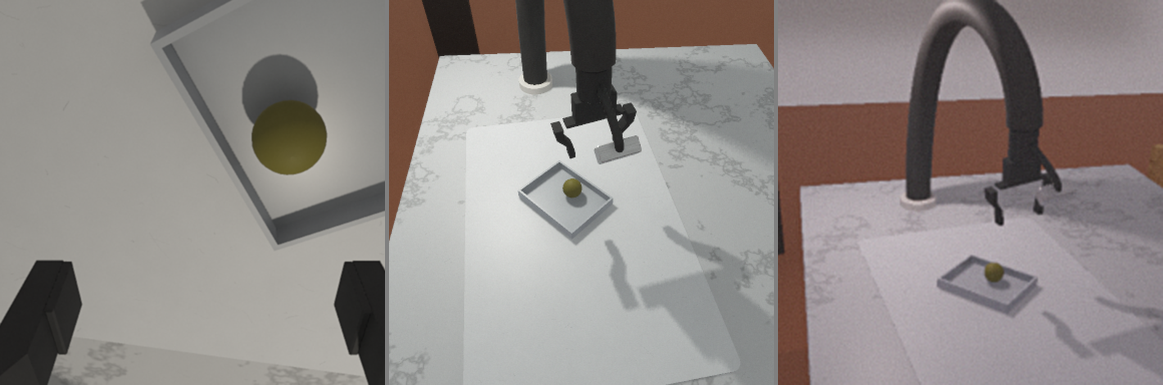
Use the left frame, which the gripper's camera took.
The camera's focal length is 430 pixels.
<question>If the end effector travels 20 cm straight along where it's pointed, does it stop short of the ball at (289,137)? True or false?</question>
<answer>false</answer>
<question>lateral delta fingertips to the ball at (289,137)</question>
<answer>right by 4 cm</answer>
